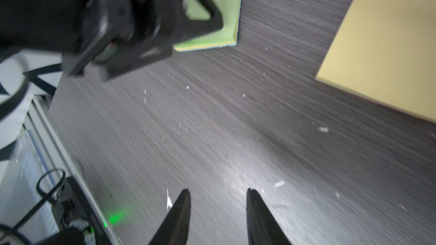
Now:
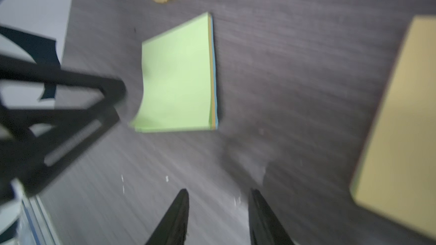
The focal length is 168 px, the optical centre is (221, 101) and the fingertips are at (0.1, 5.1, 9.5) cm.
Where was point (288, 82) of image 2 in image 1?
[288, 17]
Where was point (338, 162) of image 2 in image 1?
[312, 64]
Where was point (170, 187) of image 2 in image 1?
[189, 93]
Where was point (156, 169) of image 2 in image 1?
[178, 81]
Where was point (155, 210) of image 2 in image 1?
[173, 112]
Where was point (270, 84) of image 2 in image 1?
[276, 18]
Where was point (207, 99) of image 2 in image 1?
[233, 22]
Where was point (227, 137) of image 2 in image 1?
[242, 53]
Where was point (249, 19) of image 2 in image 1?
out of view
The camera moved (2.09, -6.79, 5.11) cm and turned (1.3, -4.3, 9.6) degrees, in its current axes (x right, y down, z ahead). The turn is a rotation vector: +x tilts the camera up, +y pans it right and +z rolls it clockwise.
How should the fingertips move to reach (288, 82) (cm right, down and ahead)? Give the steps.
In image 1: (288, 17)
Lens distortion: small, but non-square pixels can throw off triangulation
Depth by eye: about 9.8 cm
Right of the camera = (x - centre x) * depth / focal length = (288 - 221) * 9.8 / 168 = 3.9 cm
Down from the camera = (y - centre y) * depth / focal length = (82 - 101) * 9.8 / 168 = -1.1 cm
Offset = (right, down, depth) - fingertips = (3.9, -1.1, 9.8) - (0.1, 5.1, 9.5) = (3.8, -6.2, 0.3) cm
Between the fingers? no
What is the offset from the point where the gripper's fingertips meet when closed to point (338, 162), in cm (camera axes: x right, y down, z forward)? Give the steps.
In image 1: (312, 64)
Lens distortion: small
With the camera's turn undone = (312, 64) rotated by (-1.3, 4.3, -9.6) degrees = (321, 50)
Parallax in y = 50 - 162 = -112 px
Pixels from centre = 50 - 101 = -51 px
Depth = (focal length * move down - pixels from centre * move ahead) / parallax = (168 * (-6.79) - (-51) * 5.11) / (-112) = (-1140.72 - (-260.61)) / (-112) = -880.11 / (-112) = 7.9 cm
Right of the camera: about 5.5 cm
Down from the camera: about 2.7 cm
Offset = (right, down, depth) - fingertips = (5.5, 2.7, 7.9) - (0.1, 5.1, 9.5) = (5.4, -2.4, -1.6) cm
Between the fingers? no
